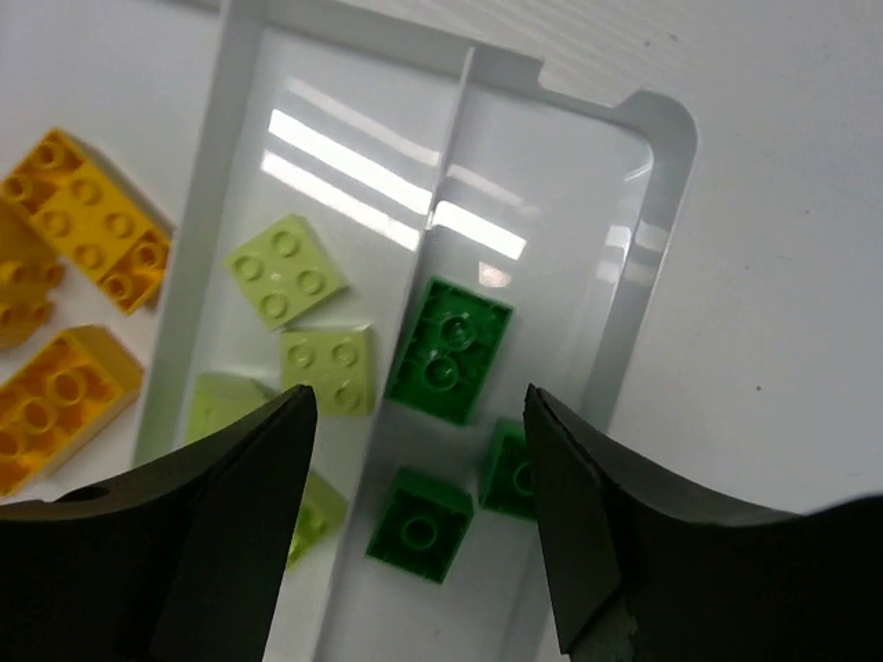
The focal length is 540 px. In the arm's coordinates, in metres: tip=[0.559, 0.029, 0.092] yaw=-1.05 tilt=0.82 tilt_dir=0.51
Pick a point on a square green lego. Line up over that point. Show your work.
Square green lego: at (283, 272)
Going straight down, the gripper lands at: (422, 376)
Gap right in the image ~ -0.049 m
Gap up in the image ~ 0.037 m
Image right, in the arm's axes = (cos(yaw), sin(yaw)) = (cos(-1.05), sin(-1.05)) = (0.498, -0.867)
Image up, in the arm's axes = (-sin(yaw), cos(yaw)) = (0.867, 0.498)
Move = gap right * image right + gap up * image up = -0.049 * (0.498, -0.867) + 0.037 * (0.867, 0.498) = (0.008, 0.061) m
Goal = tip + move = (0.559, 0.029) + (0.008, 0.061) = (0.567, 0.090) m
Distance to move = sqrt(0.008**2 + 0.061**2) = 0.062 m
Lined up already (within 0.02 m)? 0.062 >= 0.02, so no
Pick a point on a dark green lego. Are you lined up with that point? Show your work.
Dark green lego: at (507, 488)
Going straight down, the gripper lands at: (422, 376)
Gap right in the image ~ 0.031 m
Gap up in the image ~ -0.042 m
Image right, in the arm's axes = (cos(yaw), sin(yaw)) = (cos(-1.05), sin(-1.05)) = (0.498, -0.867)
Image up, in the arm's axes = (-sin(yaw), cos(yaw)) = (0.867, 0.498)
Move = gap right * image right + gap up * image up = 0.031 * (0.498, -0.867) + (-0.042) * (0.867, 0.498) = (-0.021, -0.048) m
Goal = tip + move = (0.559, 0.029) + (-0.021, -0.048) = (0.538, -0.019) m
Distance to move = sqrt((-0.021)**2 + (-0.048)**2) = 0.052 m
Lined up (within 0.02 m)? 0.052 >= 0.02, so no
